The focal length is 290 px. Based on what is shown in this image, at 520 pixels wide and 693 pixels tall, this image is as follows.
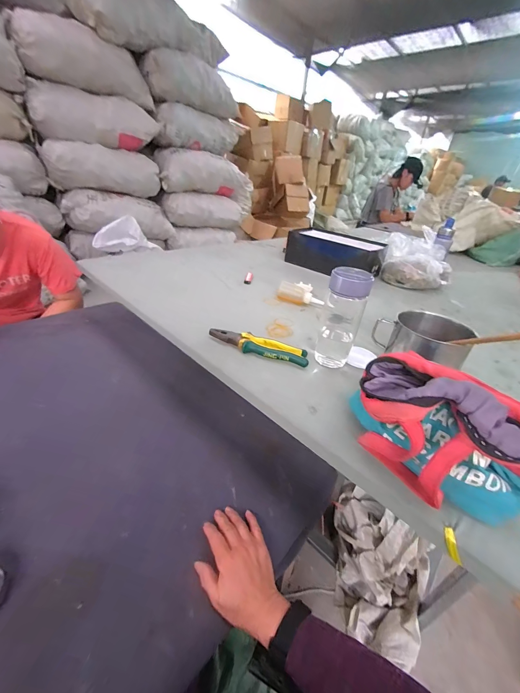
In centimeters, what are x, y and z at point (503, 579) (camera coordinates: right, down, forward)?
(23.5, 22.5, 27.6)

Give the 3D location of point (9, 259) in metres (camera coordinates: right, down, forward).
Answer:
(-0.752, -0.261, 0.858)

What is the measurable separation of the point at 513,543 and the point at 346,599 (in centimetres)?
51.2

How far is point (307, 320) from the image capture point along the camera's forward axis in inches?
27.45

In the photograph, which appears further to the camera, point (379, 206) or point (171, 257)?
point (379, 206)

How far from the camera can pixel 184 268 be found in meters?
0.92

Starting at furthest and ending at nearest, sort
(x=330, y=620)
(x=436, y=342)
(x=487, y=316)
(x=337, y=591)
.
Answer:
(x=487, y=316)
(x=330, y=620)
(x=337, y=591)
(x=436, y=342)

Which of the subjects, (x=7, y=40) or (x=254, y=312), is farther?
(x=7, y=40)

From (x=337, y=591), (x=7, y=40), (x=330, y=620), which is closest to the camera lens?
(x=337, y=591)

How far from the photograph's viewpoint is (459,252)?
1.42 meters

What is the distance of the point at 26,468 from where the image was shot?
0.61 m

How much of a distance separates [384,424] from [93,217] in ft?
8.24

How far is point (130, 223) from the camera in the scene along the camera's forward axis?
2.14m

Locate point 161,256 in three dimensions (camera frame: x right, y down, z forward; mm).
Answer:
(-315, -288, 917)

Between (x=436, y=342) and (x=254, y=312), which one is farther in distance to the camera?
(x=254, y=312)

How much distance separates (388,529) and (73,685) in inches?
22.03

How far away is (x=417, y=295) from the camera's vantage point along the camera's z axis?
90.3cm

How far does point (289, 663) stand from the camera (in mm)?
324

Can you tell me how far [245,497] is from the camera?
1.618 feet

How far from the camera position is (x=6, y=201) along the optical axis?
170.2 cm

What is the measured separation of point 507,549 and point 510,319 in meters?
0.73

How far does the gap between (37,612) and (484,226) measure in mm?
1976

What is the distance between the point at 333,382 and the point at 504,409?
24.3cm
